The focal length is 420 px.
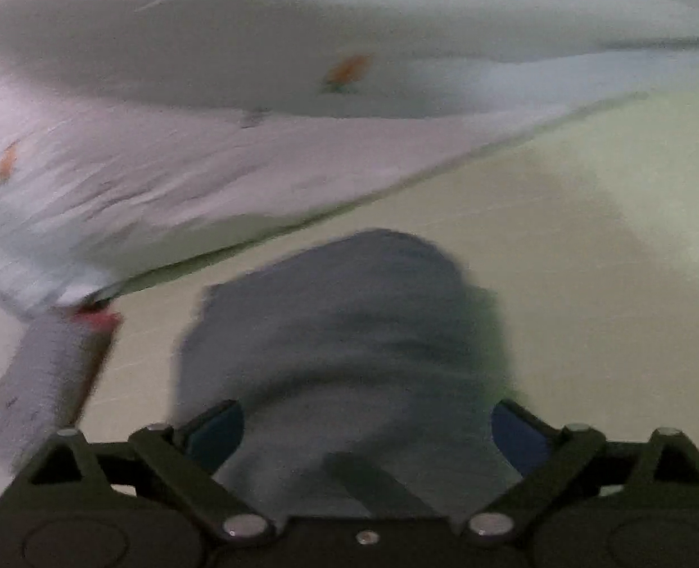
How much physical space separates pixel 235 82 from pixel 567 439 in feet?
1.368

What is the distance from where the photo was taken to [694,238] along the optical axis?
22.1 cm

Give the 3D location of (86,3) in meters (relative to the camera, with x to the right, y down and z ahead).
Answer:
(-0.270, -0.287, 0.291)

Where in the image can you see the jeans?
(341, 339)

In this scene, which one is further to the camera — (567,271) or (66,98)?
(66,98)

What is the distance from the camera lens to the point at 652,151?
0.283 meters

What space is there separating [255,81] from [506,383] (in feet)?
1.163

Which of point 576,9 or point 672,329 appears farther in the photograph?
point 576,9

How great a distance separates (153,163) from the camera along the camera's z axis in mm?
435

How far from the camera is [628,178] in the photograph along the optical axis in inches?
11.10

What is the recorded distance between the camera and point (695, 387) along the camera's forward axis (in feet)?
0.558

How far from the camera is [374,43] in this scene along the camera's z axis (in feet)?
1.094

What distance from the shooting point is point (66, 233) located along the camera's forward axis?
18.90 inches

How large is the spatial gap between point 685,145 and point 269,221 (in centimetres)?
43.0

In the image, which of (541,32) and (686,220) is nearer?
(686,220)

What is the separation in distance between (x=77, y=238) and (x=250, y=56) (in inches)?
13.38

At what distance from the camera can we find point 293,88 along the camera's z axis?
38.6 cm

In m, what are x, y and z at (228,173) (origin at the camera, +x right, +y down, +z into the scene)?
(-0.134, -0.122, 0.441)
